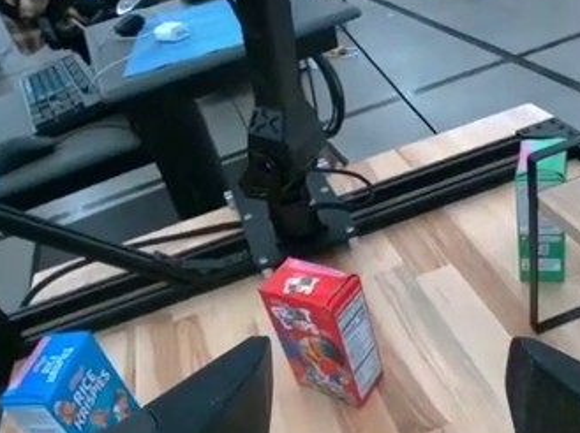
Input: If the left half of the photo were blacked out, could you still see the blue cereal box at pixel 69,396? Return JSON.
Output: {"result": "no"}
Input: If the goal is to get the blue cereal box at pixel 69,396 nearer the photo's vertical midline, should I tap its right or left side? Return JSON.
Output: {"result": "left"}
